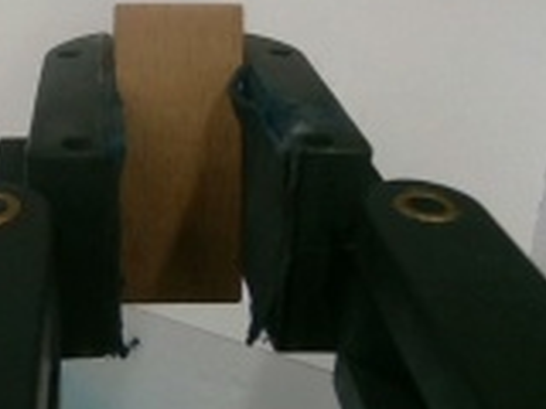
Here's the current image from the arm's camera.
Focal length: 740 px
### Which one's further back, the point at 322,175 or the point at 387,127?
the point at 387,127

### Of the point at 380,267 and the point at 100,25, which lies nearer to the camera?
the point at 380,267

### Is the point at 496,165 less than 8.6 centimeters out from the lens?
no

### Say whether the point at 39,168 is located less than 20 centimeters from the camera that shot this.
yes

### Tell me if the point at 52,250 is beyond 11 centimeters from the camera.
no

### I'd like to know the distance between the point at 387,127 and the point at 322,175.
roughly 9.8 centimeters

